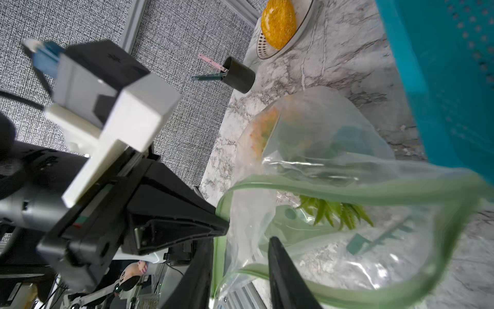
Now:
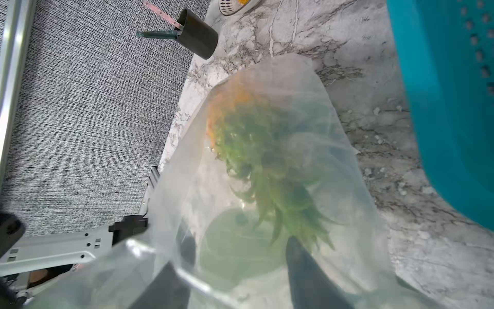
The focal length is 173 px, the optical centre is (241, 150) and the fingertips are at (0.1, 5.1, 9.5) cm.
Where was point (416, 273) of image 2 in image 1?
[457, 272]
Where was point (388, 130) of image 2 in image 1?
[415, 144]
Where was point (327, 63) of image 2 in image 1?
[354, 91]
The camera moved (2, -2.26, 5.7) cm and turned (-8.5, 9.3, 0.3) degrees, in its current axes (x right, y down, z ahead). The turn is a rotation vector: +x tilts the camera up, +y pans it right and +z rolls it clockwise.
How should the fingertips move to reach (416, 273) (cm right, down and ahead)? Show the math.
Match in image 1: (457, 272)
Lens distortion: small
Without the rotation = (457, 272) rotated by (8.5, -9.3, -0.3) degrees = (385, 222)
Shift in y = 222 - 273 = -51 px
Pixels from centre = 222 - 150 = 72 px
Depth = (focal length * move down - pixels from centre * move ahead) / shift = (173 * (-2.26) - 72 * 5.7) / (-51) = (-390.98 - 410.4) / (-51) = -801.38 / (-51) = 15.7 cm
Right of the camera: about 16.0 cm
Down from the camera: about 10.5 cm
From the fingertips = (right, down, depth) - fingertips = (16.0, 10.5, 15.7) - (0.1, 5.1, 9.5) = (15.9, 5.4, 6.2) cm
Would closing now pinch that exact spot? no
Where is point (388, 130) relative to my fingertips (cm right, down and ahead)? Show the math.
Match in image 1: (415, 144)
Lens distortion: small
Without the rotation = (415, 144) rotated by (8.5, -9.3, -0.3) degrees = (368, 120)
Shift in x = 368 - 388 = -20 px
Pixels from centre = 368 - 241 = 127 px
Depth = (focal length * move right - pixels from centre * move ahead) / shift = (173 * 2 - 127 * 5.7) / (-20) = (346 - 723.9) / (-20) = -377.9 / (-20) = 18.9 cm
Right of the camera: about 16.2 cm
Down from the camera: about -1.9 cm
From the fingertips = (right, down, depth) - fingertips = (16.2, -1.9, 18.9) - (0.1, 5.1, 9.5) = (16.1, -7.0, 9.4) cm
Would closing now pinch that exact spot? no
